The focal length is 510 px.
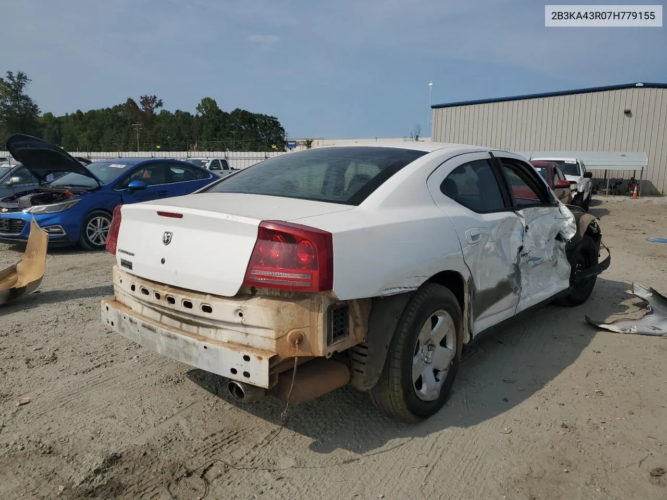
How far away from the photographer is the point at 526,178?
4625 millimetres

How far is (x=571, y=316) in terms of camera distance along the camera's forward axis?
5.20 m

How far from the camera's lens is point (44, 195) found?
340 inches

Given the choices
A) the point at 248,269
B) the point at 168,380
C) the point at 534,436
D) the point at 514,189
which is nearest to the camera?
the point at 248,269

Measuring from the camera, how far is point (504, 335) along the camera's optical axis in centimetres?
465

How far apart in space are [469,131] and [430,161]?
2645cm

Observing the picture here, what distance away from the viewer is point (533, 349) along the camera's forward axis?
4.31 meters

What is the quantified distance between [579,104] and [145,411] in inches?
1064

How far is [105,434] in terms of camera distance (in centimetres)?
293

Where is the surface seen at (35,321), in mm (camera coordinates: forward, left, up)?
(4898, 2869, -689)

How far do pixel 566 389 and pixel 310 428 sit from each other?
6.11 feet

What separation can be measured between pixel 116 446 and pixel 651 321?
4.65 meters

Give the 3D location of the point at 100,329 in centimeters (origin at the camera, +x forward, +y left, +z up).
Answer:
(464, 212, -73)

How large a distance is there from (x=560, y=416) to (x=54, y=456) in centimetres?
296

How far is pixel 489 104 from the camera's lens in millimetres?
27516

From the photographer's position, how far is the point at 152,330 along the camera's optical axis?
2.77 meters

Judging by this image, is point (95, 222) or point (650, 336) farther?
point (95, 222)

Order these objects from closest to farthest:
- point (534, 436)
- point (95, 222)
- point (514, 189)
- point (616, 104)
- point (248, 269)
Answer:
point (248, 269), point (534, 436), point (514, 189), point (95, 222), point (616, 104)

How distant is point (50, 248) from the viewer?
875 centimetres

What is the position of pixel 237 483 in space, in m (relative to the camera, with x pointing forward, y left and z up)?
(2.52, 0.47, -1.15)

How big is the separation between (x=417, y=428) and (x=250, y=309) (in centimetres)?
135

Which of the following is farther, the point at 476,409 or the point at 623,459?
the point at 476,409

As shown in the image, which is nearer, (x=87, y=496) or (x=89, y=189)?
(x=87, y=496)
